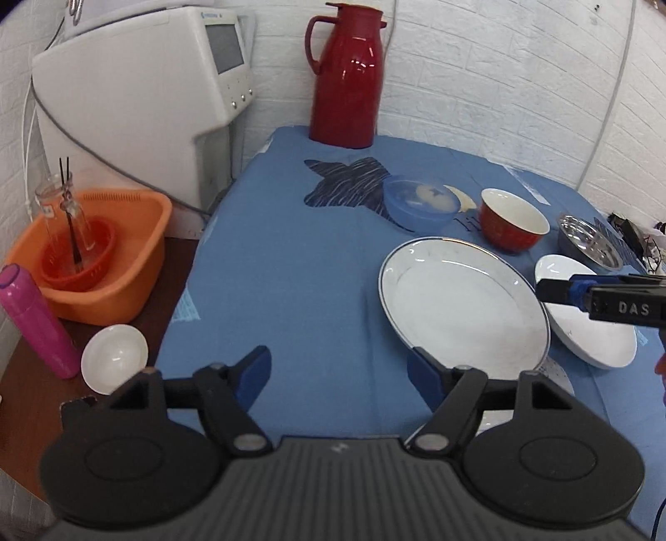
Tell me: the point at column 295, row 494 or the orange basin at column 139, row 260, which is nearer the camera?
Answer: the point at column 295, row 494
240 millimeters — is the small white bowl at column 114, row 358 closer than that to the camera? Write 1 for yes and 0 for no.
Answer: 0
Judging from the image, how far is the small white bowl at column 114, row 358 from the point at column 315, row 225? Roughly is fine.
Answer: 347 millimeters
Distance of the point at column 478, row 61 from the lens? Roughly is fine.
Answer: 535 millimeters
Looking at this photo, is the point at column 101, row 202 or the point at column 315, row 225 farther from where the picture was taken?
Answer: the point at column 101, row 202
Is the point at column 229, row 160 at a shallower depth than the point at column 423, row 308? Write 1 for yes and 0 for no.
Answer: 0
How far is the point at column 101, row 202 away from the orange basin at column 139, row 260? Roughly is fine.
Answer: 262 millimeters
